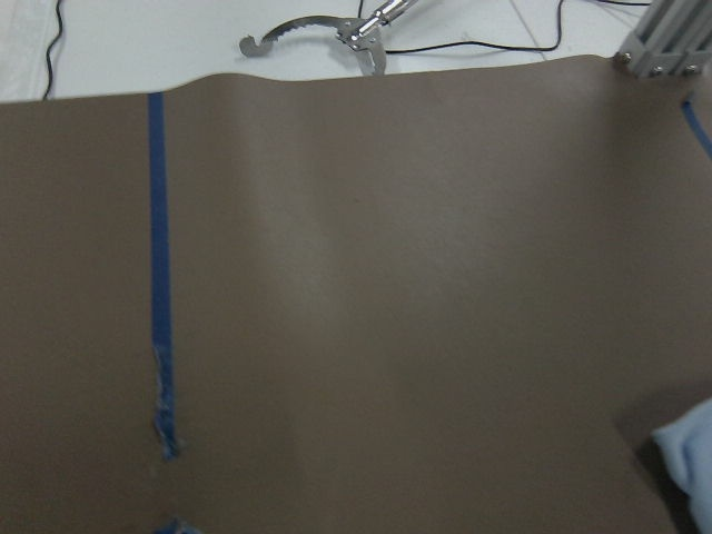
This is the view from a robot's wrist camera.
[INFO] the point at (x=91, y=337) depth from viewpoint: 27.1 cm.
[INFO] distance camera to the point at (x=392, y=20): 46.3 cm.
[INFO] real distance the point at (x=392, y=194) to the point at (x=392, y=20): 21.0 cm.
